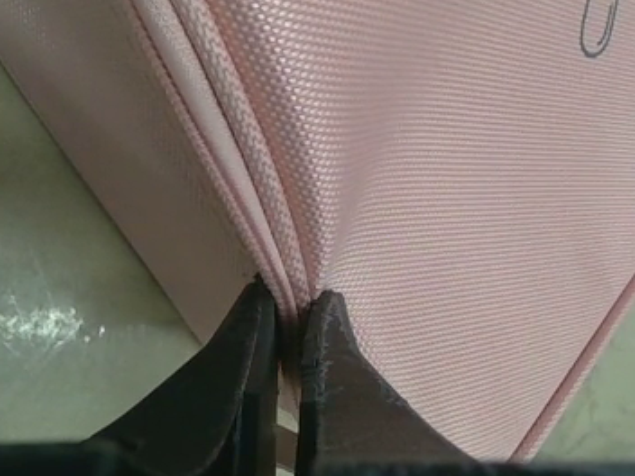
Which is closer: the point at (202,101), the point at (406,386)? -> The point at (202,101).
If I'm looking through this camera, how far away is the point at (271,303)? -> 0.126m.
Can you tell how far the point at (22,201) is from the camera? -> 0.184m.
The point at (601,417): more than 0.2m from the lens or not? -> Yep.
